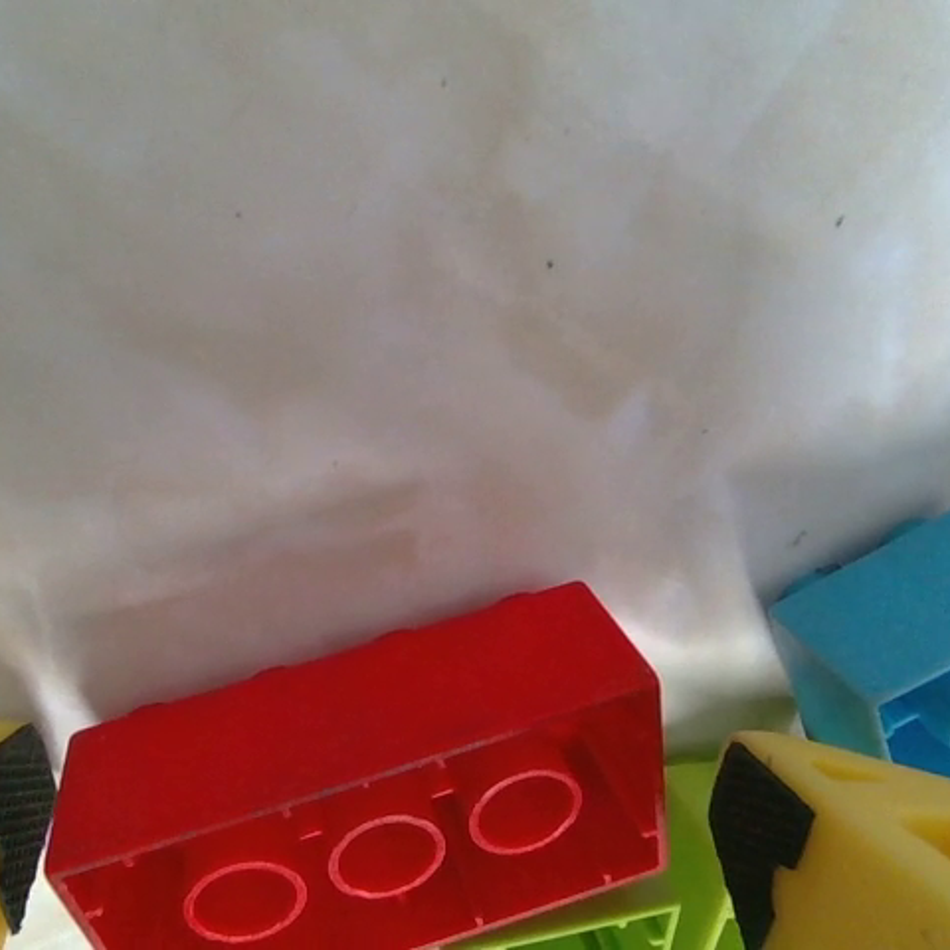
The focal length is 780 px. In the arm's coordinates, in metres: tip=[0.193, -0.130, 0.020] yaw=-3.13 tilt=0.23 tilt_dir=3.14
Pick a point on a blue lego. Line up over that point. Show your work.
Blue lego: pixel (897, 642)
Going straight down, the gripper lands at: (379, 765)
Offset right in the picture ≈ 0.061 m
Offset up in the picture ≈ 0.015 m
Picture right, in the arm's axes = (cos(yaw), sin(yaw)) = (cos(-3.13), sin(-3.13)) = (-1.000, -0.012)
Picture up, in the arm's axes = (-sin(yaw), cos(yaw)) = (0.012, -1.000)
Move = offset right × picture right + offset up × picture up = 0.061 × (-1.000, -0.012) + 0.015 × (0.012, -1.000) = (-0.061, -0.016) m
Goal = tip + move = (0.193, -0.130) + (-0.061, -0.016) = (0.132, -0.146) m
Length of the move = √((-0.061)² + (-0.016)²) = 0.063 m
Lined up to begin with (within 0.02 m)? 0.063 ≥ 0.02, so no
